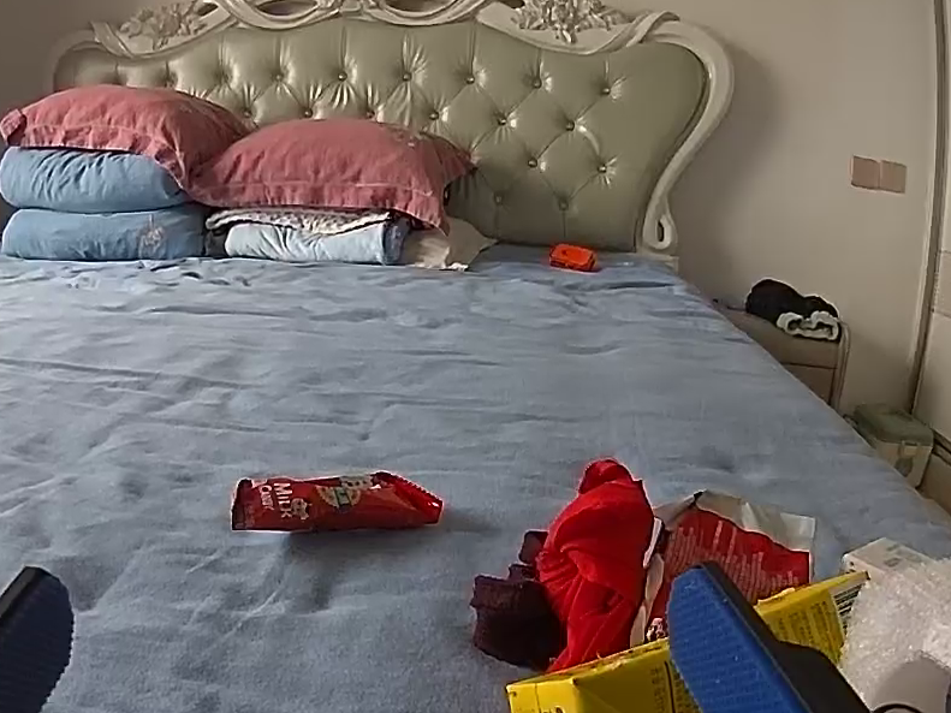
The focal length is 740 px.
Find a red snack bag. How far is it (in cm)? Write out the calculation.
Pixel: (382, 498)
Opposite edges: (233, 504), (438, 498)
Apparent size = sqrt((438 - 233)^2 + (504 - 498)^2) = 205 px
Physical size: about 10.8 cm
Distance from the camera = focal length * physical size / apparent size = 740 * 10.8 / 205 = 39.0 cm
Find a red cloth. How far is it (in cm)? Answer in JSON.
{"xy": [590, 563], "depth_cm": 24.8}
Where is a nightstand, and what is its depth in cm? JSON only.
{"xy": [818, 362], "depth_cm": 162.5}
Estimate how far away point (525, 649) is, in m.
0.267
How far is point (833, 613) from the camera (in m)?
0.188
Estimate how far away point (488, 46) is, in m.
1.916
